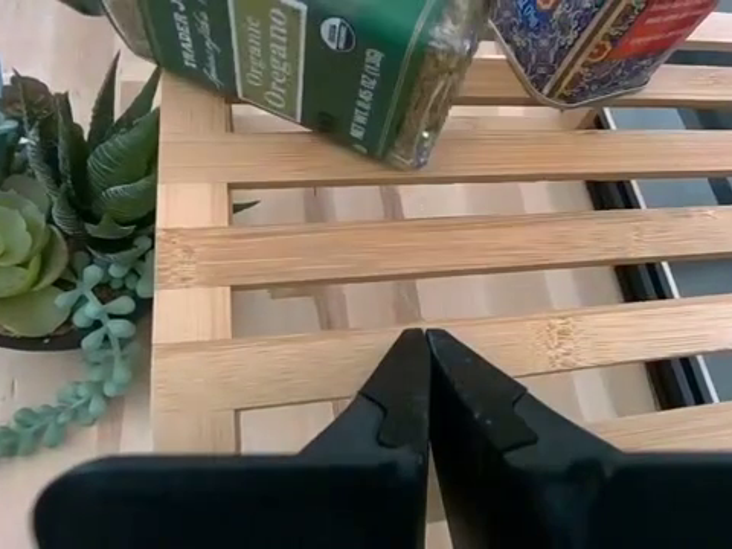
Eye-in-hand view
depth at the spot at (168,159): 11.9 cm
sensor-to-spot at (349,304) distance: 28.7 cm
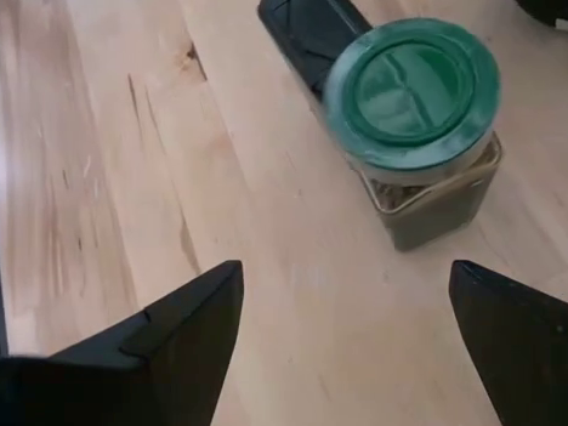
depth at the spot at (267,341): 20.0 cm
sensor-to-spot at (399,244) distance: 16.8 cm
